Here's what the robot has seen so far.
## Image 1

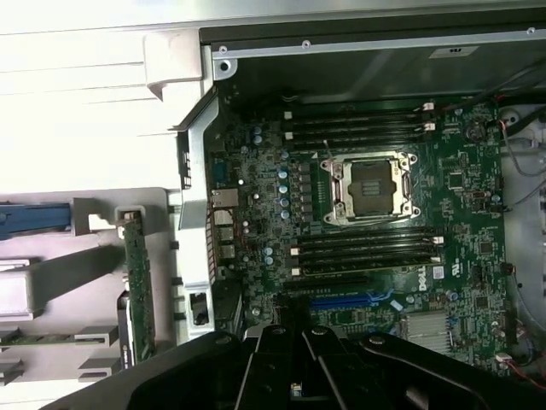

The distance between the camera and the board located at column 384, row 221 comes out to 0.350 meters.
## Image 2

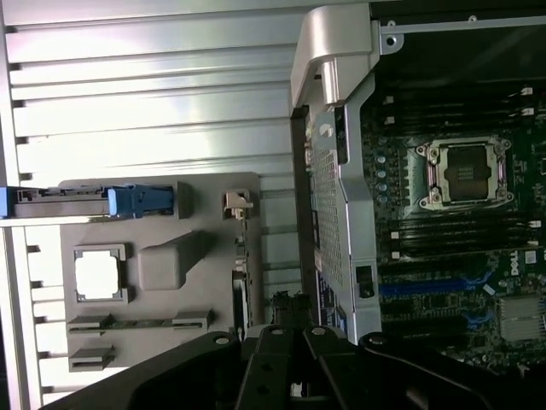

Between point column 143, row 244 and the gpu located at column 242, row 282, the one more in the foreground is the gpu located at column 242, row 282.
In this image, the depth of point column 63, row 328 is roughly 0.373 meters.
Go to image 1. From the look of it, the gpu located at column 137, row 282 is 0.302 meters from the camera.
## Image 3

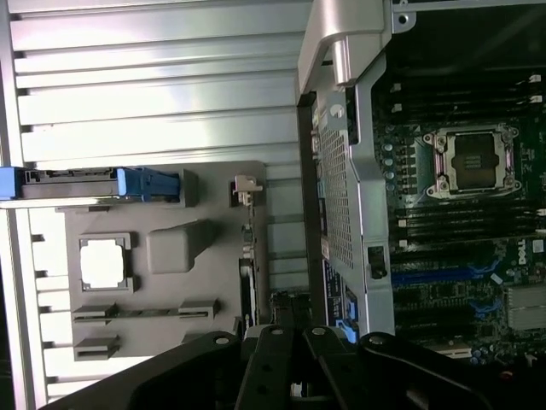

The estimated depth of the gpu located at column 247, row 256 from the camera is 0.299 meters.
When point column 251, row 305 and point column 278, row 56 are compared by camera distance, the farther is point column 278, row 56.
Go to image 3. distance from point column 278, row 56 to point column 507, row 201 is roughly 0.288 meters
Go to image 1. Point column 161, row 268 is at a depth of 0.367 meters.
